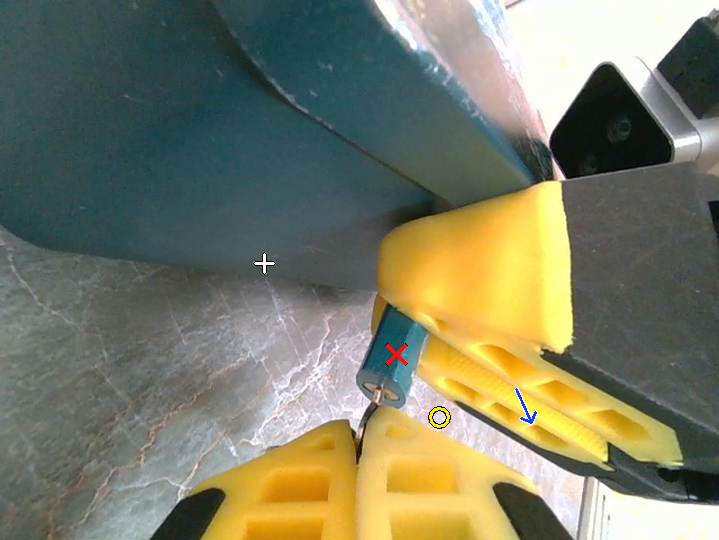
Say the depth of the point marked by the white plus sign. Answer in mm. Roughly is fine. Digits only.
110

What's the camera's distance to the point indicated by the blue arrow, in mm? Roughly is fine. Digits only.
106

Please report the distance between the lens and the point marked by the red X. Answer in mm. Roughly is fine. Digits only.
88

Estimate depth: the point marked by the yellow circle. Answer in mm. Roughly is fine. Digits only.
233

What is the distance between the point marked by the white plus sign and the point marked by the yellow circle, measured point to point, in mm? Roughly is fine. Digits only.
161

